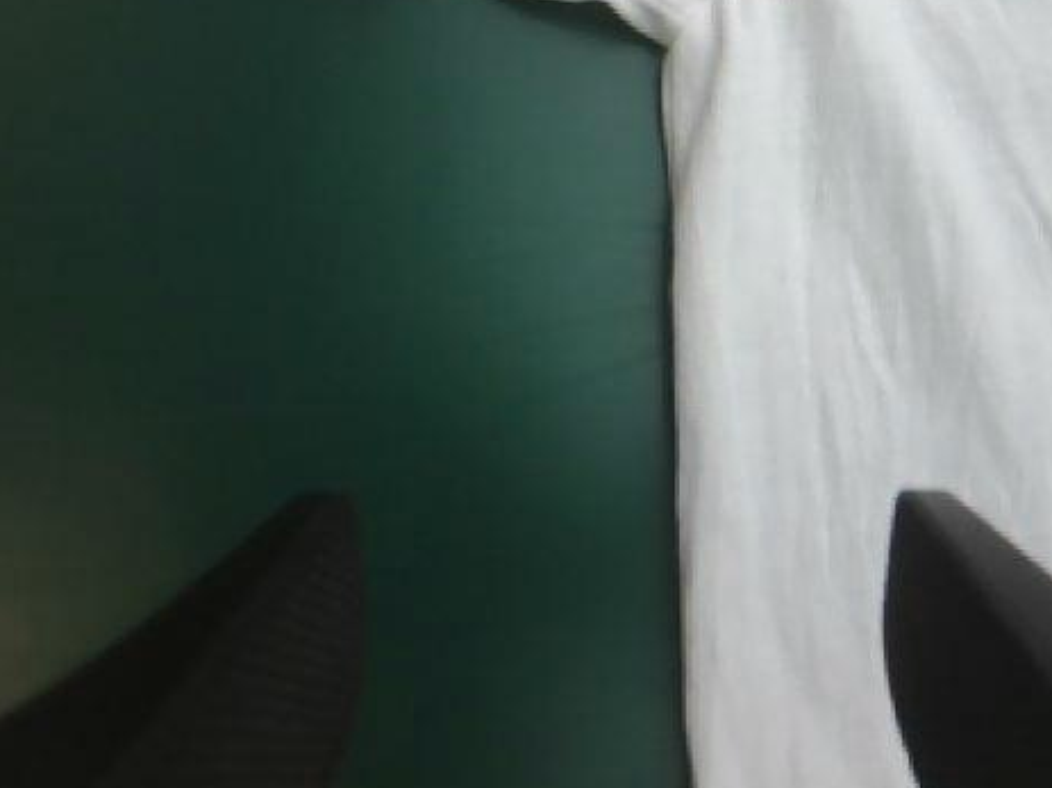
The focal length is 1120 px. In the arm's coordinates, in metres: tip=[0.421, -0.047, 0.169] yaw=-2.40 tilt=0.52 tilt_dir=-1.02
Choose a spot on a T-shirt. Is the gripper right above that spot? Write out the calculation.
T-shirt: pixel (998, 239)
Going straight down, the gripper lands at: (587, 521)
Gap right in the image ≈ 0.073 m
Gap up in the image ≈ 0.047 m
Image right, in the arm's axes = (cos(yaw), sin(yaw)) = (cos(-2.40), sin(-2.40)) = (-0.737, -0.675)
Image up, in the arm's axes = (-sin(yaw), cos(yaw)) = (0.675, -0.737)
Move = gap right × image right + gap up × image up = 0.073 × (-0.737, -0.675) + 0.047 × (0.675, -0.737) = (-0.022, -0.084) m
New position = tip + move = (0.421, -0.047) + (-0.022, -0.084) = (0.399, -0.131) m
Distance to move = √((-0.022)² + (-0.084)²) = 0.087 m
Lined up (within 0.02 m)? 0.087 ≥ 0.02, so no
